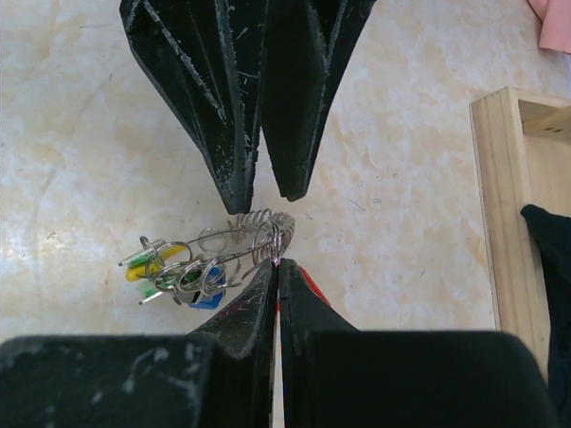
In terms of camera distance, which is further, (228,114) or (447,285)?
(447,285)

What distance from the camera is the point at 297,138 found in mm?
147

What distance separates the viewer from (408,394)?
3.1 cm

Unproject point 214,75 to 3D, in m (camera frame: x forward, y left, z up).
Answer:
(0.122, 0.023, 0.046)

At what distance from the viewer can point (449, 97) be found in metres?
0.44

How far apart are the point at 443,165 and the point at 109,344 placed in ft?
1.43

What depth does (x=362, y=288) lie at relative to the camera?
34.9 cm

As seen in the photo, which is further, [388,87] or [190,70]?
[388,87]

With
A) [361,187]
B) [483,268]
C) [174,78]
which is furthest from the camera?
[483,268]

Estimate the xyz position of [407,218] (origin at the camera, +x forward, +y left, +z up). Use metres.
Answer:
(0.385, -0.127, -0.004)

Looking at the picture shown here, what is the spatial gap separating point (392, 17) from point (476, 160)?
194 mm

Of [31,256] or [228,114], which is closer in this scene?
[228,114]

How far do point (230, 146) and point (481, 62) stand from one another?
0.47 m

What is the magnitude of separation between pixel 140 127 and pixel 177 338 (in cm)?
28.2

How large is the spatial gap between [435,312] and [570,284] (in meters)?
0.14

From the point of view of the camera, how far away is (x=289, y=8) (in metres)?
0.13

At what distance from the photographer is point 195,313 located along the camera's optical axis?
282mm

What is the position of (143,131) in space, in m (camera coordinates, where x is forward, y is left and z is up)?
(0.286, 0.109, 0.064)

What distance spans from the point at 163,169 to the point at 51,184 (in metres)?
0.07

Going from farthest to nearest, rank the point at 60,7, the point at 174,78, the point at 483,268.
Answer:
the point at 483,268 → the point at 60,7 → the point at 174,78

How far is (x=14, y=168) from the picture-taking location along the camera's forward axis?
0.814 ft

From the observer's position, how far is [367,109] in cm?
38.3

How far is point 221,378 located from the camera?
3.4 centimetres
